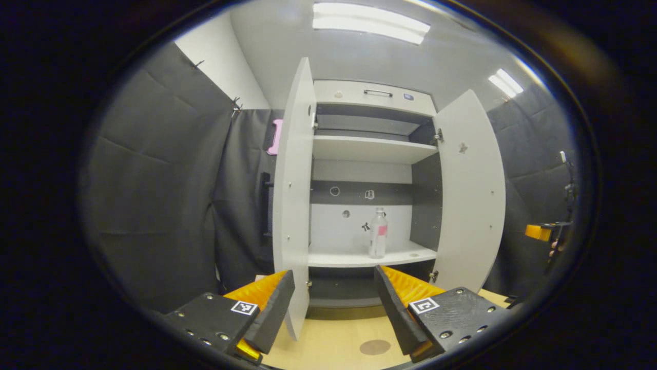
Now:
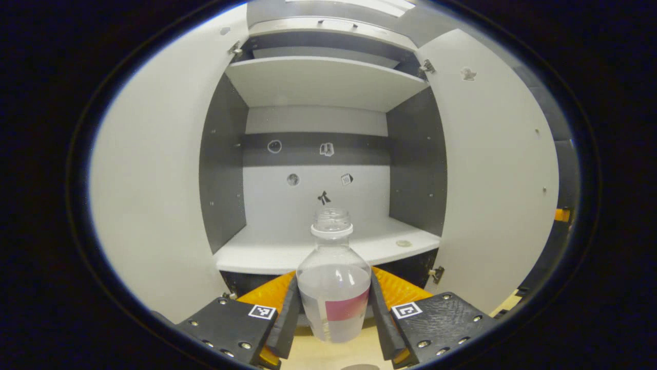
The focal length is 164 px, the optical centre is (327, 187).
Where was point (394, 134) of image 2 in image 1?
[416, 182]
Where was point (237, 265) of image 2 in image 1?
[318, 263]
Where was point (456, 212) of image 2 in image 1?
[446, 237]
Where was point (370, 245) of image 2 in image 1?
[393, 255]
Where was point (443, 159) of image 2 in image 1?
[441, 203]
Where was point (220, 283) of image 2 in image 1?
[306, 274]
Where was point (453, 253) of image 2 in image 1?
[443, 263]
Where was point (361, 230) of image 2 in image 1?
[390, 247]
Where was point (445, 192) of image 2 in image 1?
[441, 224]
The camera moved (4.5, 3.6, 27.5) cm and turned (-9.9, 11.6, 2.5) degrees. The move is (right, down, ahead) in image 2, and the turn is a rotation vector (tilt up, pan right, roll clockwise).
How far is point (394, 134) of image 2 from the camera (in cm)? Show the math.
Match in image 1: (416, 182)
Lens distortion: too large to triangulate
Depth by eye ≈ 52.7 cm
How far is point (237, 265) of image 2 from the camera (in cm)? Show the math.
Match in image 1: (318, 263)
Lens distortion: too large to triangulate
Depth by eye ≈ 22.7 cm
